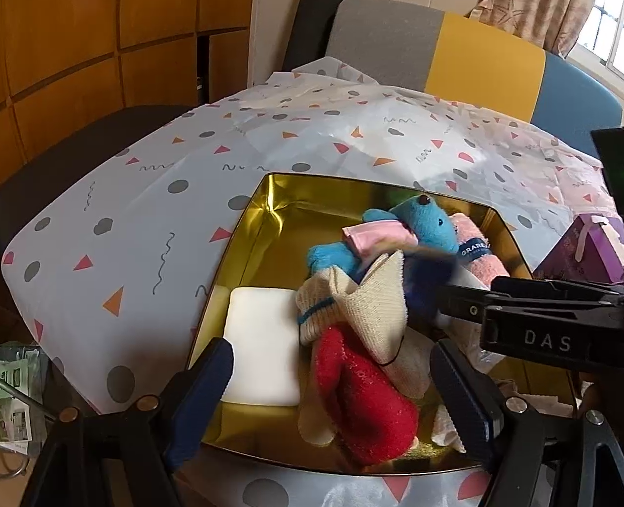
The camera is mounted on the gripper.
<question>Could you check if point (343, 384) is closer to the camera than 10 centimeters? Yes or no?</question>
<answer>No.</answer>
<question>Say the depth of the gold tin at pixel (254, 219).</question>
<answer>30.0 centimeters.</answer>
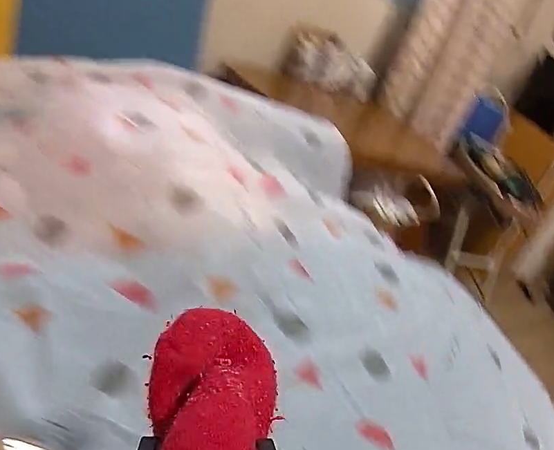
<question>Could you check if point (181, 194) is closer to the camera than 62 centimeters? Yes or no?</question>
<answer>Yes.</answer>
<question>Say the depth of the patterned tablecloth at pixel (1, 298).</question>
<answer>29.2 centimeters.</answer>
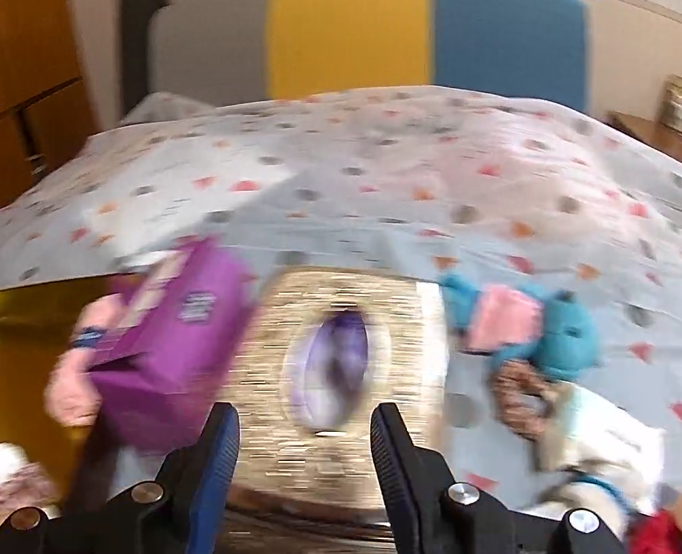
<question>Could you check if the gold tissue box at pixel (334, 371) is closer to the camera than 15 centimeters? Yes or no?</question>
<answer>No.</answer>
<question>Say the depth of point (91, 502).</question>
<answer>20.4 centimeters.</answer>
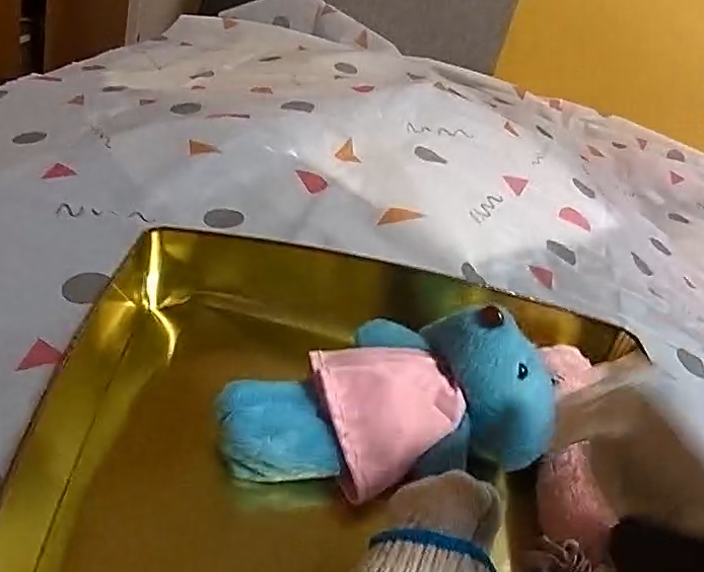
<question>Could you check if the blue teddy bear at pixel (393, 409) is closer to the camera than 10 centimeters? Yes or no?</question>
<answer>No.</answer>
<question>Say the depth of the pink rolled towel at pixel (570, 490).</question>
<answer>24.5 centimeters.</answer>
